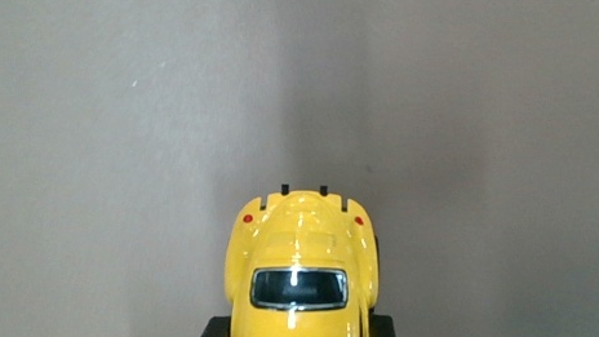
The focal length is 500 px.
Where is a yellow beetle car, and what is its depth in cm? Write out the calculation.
Position in the image: (302, 255)
Endpoints: (231, 322), (368, 322)
Apparent size = 368 - 231 = 137 px
True size ~ 3.9 cm
Depth = focal length * true size / apparent size = 500 * 3.9 / 137 = 14.2 cm
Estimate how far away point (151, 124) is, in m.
0.27
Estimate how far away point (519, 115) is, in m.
0.29
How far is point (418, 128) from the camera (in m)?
0.28
